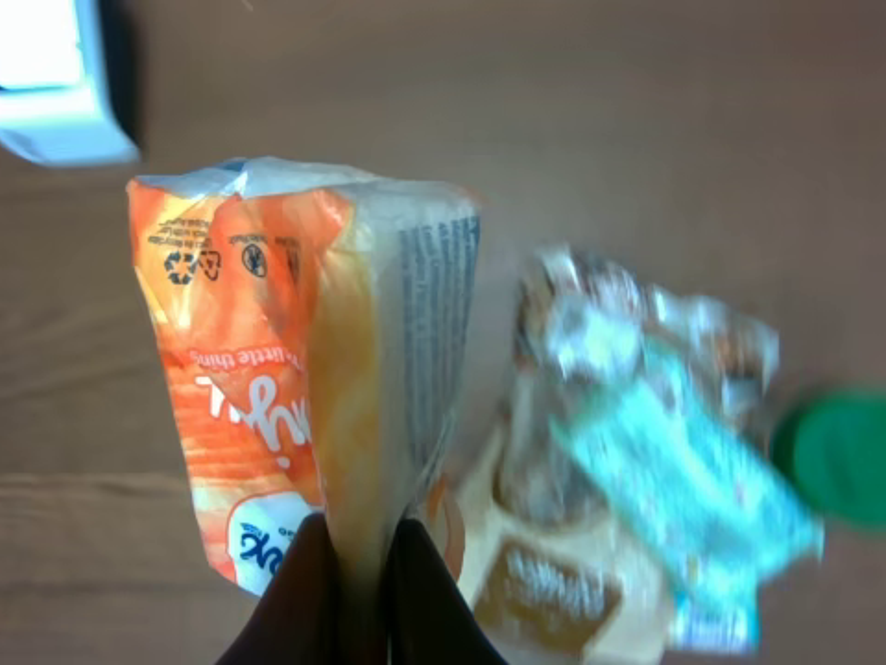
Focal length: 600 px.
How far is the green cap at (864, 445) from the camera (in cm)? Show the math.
Real span ≈ 6.1 cm
Edge pixels: (839, 516), (884, 393)
Apparent span = sqrt((884 - 839)^2 + (516 - 393)^2) = 131 px
Depth = focal length * real span / apparent span = 600 * 6.1 / 131 = 27.9 cm
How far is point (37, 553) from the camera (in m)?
0.42
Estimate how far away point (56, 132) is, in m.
0.39
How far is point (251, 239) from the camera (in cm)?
8.4
